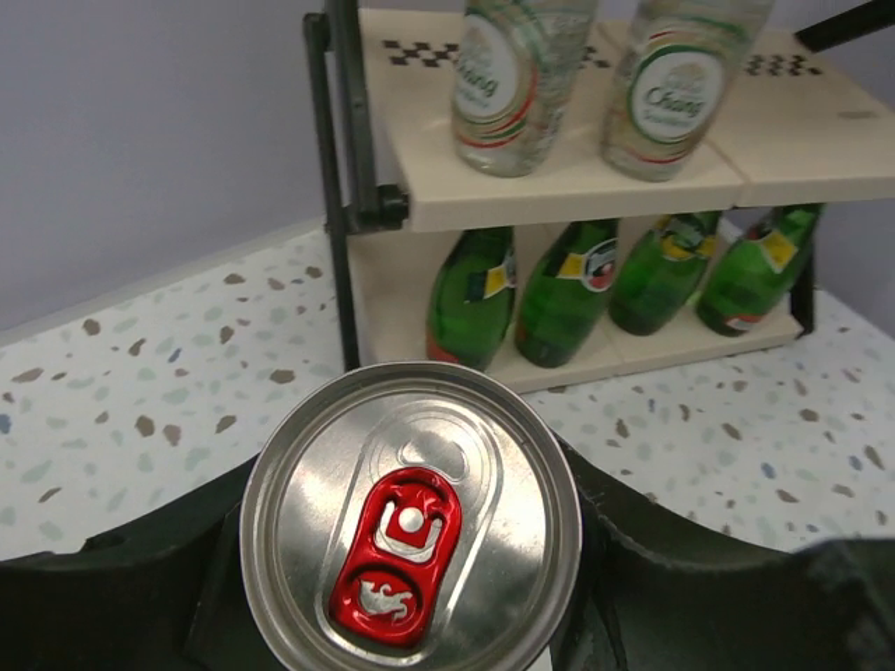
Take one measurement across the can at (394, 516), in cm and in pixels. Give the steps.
True span: about 5.1 cm
Endpoints: (241, 516), (579, 516)
Span in the image = 579 - 241 = 338 px
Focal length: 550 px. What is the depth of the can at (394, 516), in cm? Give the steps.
Distance from the camera = focal length * true span / span in the image = 550 * 5.1 / 338 = 8.3 cm
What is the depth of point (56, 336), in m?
0.468
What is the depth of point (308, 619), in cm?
7.7
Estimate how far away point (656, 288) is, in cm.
49.7
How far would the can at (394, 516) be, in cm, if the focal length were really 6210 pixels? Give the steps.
Distance from the camera = focal length * true span / span in the image = 6210 * 5.1 / 338 = 93.7 cm
